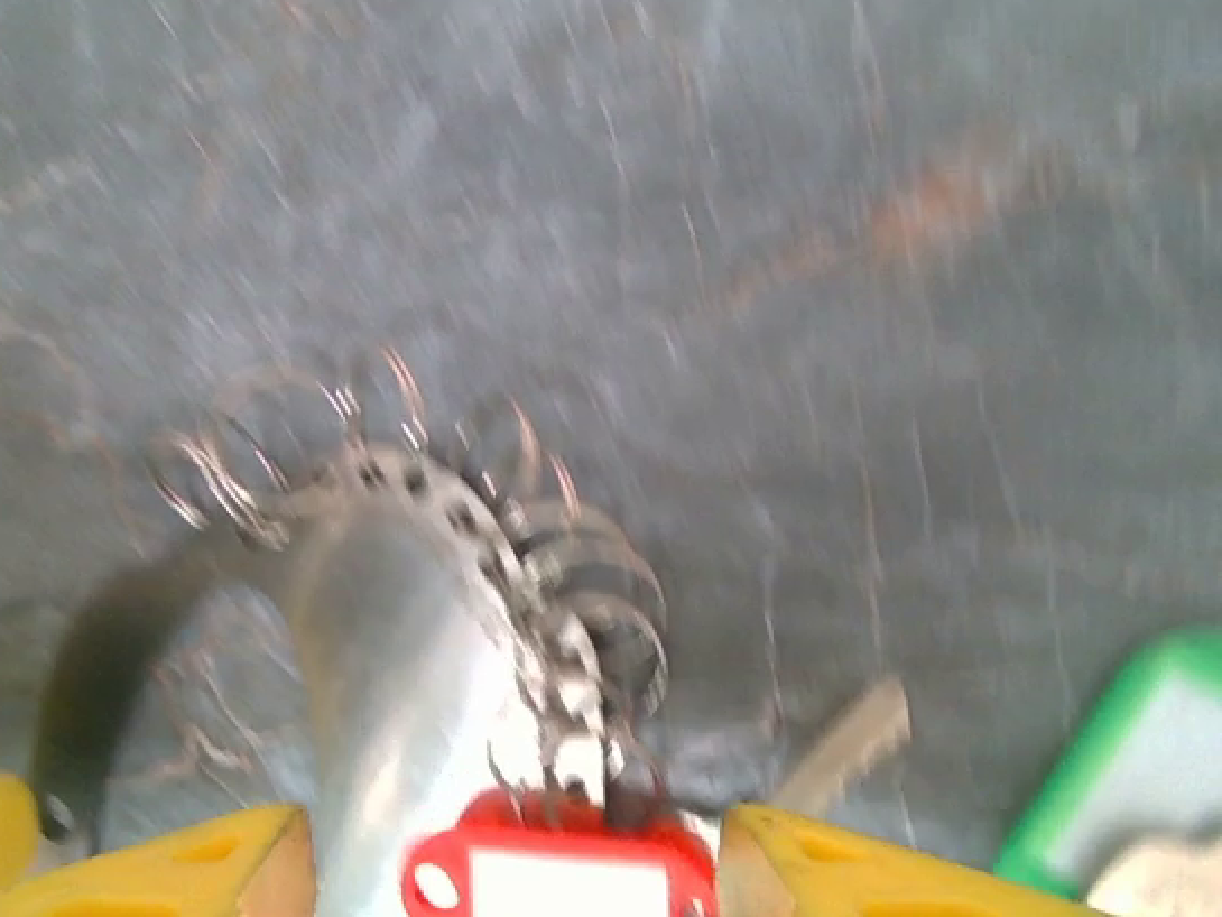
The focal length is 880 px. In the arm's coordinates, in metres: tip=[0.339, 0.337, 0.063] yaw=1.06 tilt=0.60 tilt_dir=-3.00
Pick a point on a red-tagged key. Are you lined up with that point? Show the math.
Red-tagged key: pixel (561, 893)
Where the gripper would land if it went straight down: (630, 746)
Gap right in the picture ~ -0.007 m
Gap up in the picture ~ -0.021 m
Picture right, in the arm's axes = (cos(yaw), sin(yaw)) = (cos(1.06), sin(1.06)) = (0.489, 0.872)
Picture up, in the arm's axes = (-sin(yaw), cos(yaw)) = (-0.872, 0.489)
Move = gap right * picture right + gap up * picture up = -0.007 * (0.489, 0.872) + (-0.021) * (-0.872, 0.489) = (0.015, -0.016) m
Goal = tip + move = (0.339, 0.337) + (0.015, -0.016) = (0.354, 0.321) m
Distance to move = sqrt(0.015**2 + (-0.016)**2) = 0.022 m
Lined up (within 0.02 m)? 0.022 >= 0.02, so no
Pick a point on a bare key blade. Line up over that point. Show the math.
Bare key blade: pixel (853, 747)
Where the gripper would land if it went straight down: (630, 746)
Gap right in the picture ~ 0.033 m
Gap up in the picture ~ 0.002 m
Picture right, in the arm's axes = (cos(yaw), sin(yaw)) = (cos(1.06), sin(1.06)) = (0.489, 0.872)
Picture up, in the arm's axes = (-sin(yaw), cos(yaw)) = (-0.872, 0.489)
Move = gap right * picture right + gap up * picture up = 0.033 * (0.489, 0.872) + 0.002 * (-0.872, 0.489) = (0.014, 0.030) m
Goal = tip + move = (0.339, 0.337) + (0.014, 0.030) = (0.353, 0.367) m
Distance to move = sqrt(0.014**2 + 0.030**2) = 0.033 m
Lined up before moving (within 0.02 m)? 0.033 >= 0.02, so no
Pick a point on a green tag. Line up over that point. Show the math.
Green tag: pixel (1133, 770)
Where the gripper would land if it went straight down: (630, 746)
Gap right in the picture ~ 0.066 m
Gap up in the picture ~ 0.003 m
Picture right, in the arm's axes = (cos(yaw), sin(yaw)) = (cos(1.06), sin(1.06)) = (0.489, 0.872)
Picture up, in the arm's axes = (-sin(yaw), cos(yaw)) = (-0.872, 0.489)
Move = gap right * picture right + gap up * picture up = 0.066 * (0.489, 0.872) + 0.003 * (-0.872, 0.489) = (0.030, 0.059) m
Goal = tip + move = (0.339, 0.337) + (0.030, 0.059) = (0.369, 0.396) m
Distance to move = sqrt(0.030**2 + 0.059**2) = 0.066 m
Lined up before moving (within 0.02 m)? 0.066 >= 0.02, so no
